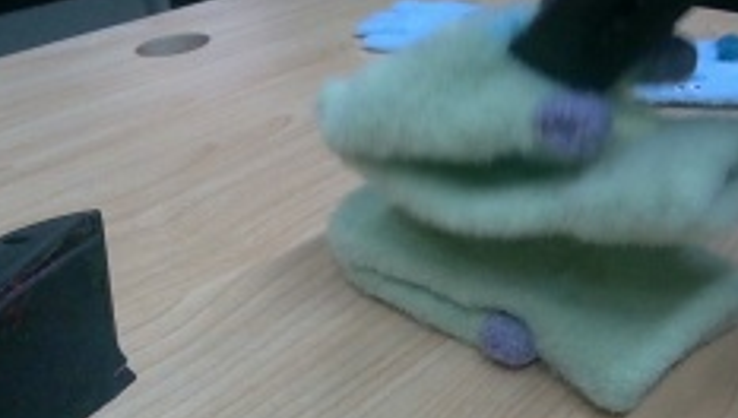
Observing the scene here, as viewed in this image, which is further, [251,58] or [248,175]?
[251,58]

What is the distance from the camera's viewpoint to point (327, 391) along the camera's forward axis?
181 mm

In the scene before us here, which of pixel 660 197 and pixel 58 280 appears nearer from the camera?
pixel 58 280

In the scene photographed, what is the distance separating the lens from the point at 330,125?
0.177 meters

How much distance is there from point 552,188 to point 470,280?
1.56 inches

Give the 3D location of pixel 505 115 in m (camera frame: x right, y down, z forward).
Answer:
(0.030, -0.021, 0.154)

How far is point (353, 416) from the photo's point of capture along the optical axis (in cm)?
17.3

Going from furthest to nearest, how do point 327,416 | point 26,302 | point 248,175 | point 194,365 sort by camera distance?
point 248,175 > point 194,365 > point 327,416 > point 26,302

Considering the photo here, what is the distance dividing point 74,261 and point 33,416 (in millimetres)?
18

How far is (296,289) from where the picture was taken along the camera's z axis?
0.722 ft

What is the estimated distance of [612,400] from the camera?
0.528ft

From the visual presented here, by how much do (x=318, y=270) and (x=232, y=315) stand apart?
0.032 metres

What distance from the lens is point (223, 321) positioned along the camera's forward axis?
0.689ft

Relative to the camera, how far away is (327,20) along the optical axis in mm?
483

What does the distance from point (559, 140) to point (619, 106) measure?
0.067 ft

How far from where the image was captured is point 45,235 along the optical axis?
80 millimetres

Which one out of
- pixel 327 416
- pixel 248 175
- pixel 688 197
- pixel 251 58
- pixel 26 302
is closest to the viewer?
pixel 26 302

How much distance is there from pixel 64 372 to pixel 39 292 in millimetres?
10

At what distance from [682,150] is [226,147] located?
0.710 feet

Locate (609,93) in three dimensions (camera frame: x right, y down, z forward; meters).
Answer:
(0.054, -0.026, 0.154)

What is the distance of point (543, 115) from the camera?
15.0cm

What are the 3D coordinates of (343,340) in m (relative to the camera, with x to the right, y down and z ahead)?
(-0.007, 0.038, 0.198)

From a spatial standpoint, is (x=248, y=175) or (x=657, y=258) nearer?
(x=657, y=258)
